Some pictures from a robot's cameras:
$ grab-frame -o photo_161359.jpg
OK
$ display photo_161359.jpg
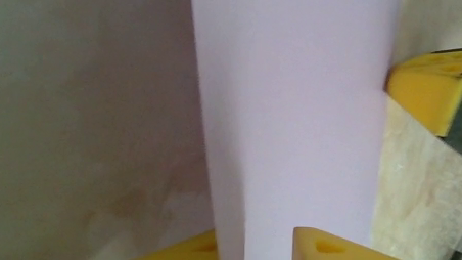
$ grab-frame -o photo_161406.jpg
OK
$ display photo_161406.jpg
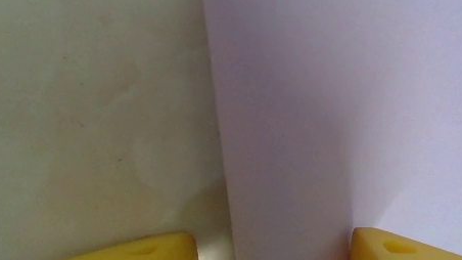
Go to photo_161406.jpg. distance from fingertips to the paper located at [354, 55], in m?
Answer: ~0.048 m
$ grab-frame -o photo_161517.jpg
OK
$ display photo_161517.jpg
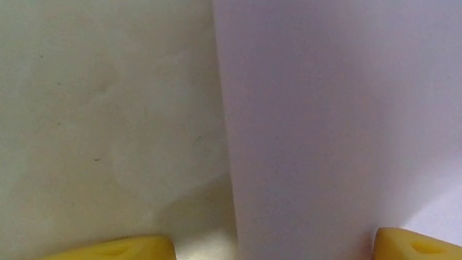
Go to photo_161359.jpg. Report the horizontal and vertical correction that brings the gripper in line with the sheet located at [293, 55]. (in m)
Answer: 0.009 m right, then 0.023 m up
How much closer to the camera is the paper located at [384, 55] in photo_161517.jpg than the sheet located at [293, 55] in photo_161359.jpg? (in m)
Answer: 0.059 m
